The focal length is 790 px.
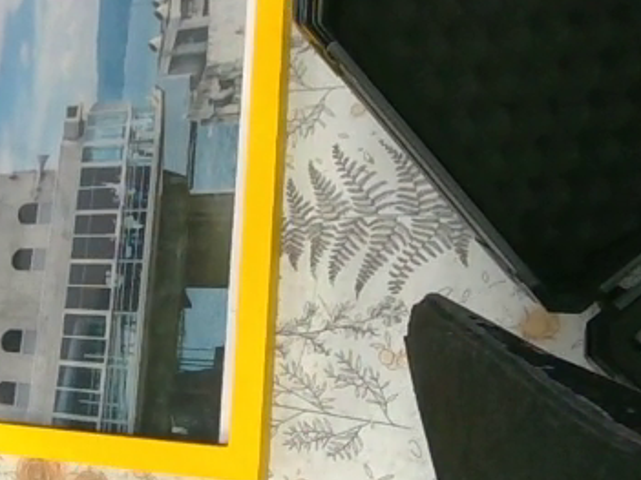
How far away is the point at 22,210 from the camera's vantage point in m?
0.577

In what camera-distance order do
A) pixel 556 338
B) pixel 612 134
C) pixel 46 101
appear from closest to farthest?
pixel 612 134 < pixel 556 338 < pixel 46 101

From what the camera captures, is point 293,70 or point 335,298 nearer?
point 335,298

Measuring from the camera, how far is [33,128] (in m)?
0.590

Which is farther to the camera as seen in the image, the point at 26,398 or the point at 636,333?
the point at 26,398

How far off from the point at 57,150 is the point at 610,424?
54.7cm

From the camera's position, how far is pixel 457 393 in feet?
0.417

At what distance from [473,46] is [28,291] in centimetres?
36.2

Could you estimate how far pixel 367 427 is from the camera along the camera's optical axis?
48.2 cm

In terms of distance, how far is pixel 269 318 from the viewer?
50.2 centimetres

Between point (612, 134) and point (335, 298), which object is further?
point (335, 298)

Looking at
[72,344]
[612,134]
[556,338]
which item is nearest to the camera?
[612,134]

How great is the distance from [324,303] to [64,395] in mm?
194

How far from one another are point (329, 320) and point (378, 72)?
187 mm

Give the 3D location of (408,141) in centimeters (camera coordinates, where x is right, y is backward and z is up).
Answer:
(3.8, -37.3, 4.5)

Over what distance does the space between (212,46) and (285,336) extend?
0.712ft

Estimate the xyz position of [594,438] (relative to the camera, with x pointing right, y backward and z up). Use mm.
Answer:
(27, -87, -20)

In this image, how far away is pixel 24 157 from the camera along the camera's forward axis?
58.6 centimetres

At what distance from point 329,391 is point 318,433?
0.026 m

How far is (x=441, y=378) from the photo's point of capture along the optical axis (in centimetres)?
13.5

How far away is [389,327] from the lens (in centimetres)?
49.2

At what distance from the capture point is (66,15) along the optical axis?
0.606 meters

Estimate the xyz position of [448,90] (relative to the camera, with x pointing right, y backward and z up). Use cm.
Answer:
(5.7, -37.8, 6.9)
